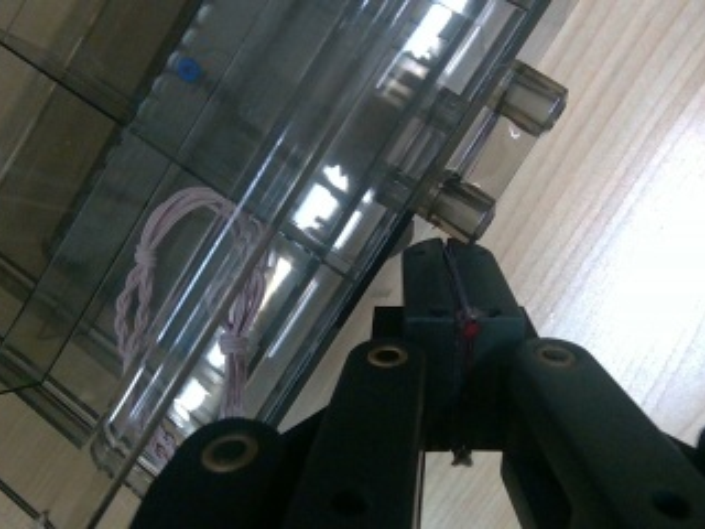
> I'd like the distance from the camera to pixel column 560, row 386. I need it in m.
Approx. 0.066 m
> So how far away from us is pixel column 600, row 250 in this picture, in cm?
Approx. 16.4 cm
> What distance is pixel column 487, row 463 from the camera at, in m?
Approx. 0.173 m
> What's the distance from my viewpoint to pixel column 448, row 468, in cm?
Approx. 17.7 cm
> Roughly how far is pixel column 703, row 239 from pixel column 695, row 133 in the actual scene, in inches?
Approx. 1.5 in
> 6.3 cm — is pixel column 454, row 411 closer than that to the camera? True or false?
False
